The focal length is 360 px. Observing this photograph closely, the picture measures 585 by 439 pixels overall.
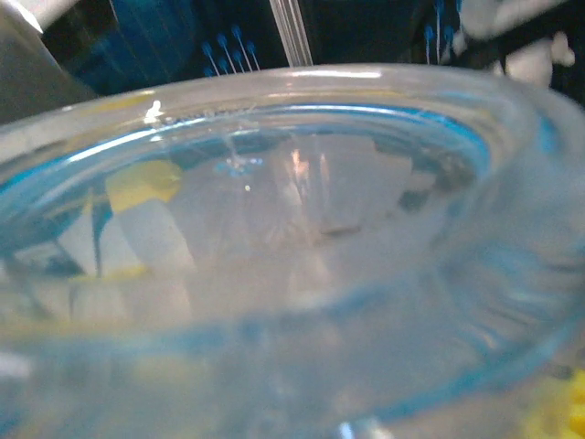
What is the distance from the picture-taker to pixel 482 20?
0.381 metres

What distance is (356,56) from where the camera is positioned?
699 mm

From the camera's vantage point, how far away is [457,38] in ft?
1.430

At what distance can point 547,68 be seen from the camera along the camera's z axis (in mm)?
420

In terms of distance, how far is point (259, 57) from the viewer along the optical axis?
0.760 meters

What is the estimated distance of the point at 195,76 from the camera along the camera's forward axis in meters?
0.691

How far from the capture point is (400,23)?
581 millimetres

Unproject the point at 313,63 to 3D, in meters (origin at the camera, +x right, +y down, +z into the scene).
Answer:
(0.046, -0.363, 0.810)

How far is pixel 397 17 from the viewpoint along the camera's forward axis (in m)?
0.579

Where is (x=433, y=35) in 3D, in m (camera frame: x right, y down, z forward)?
(0.217, -0.292, 0.551)

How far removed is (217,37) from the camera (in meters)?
0.687
